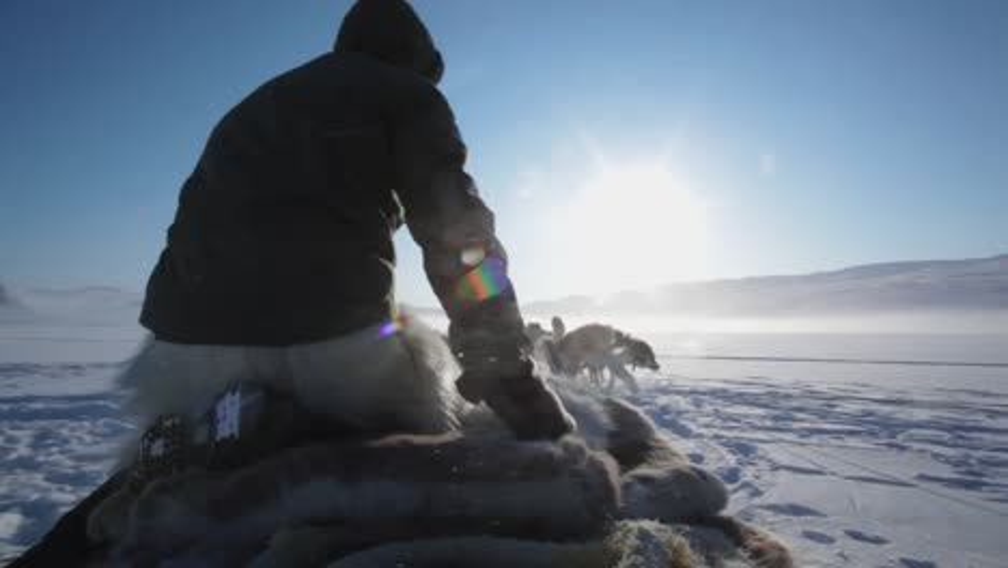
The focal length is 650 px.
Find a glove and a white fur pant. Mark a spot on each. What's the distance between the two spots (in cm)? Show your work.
Glove: pixel (515, 396), depth ≈ 112.8 cm
White fur pant: pixel (311, 377), depth ≈ 108.8 cm
Difference across the image ≈ 34.6 cm
Depth difference = 112.8 - 108.8 = 4.0 cm
Distance = √(difference across the image² + depth difference²) = √(34.6² + 4.0²) = 34.8 cm
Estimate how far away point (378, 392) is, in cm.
111.4
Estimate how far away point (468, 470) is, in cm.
88.6
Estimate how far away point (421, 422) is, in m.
1.12
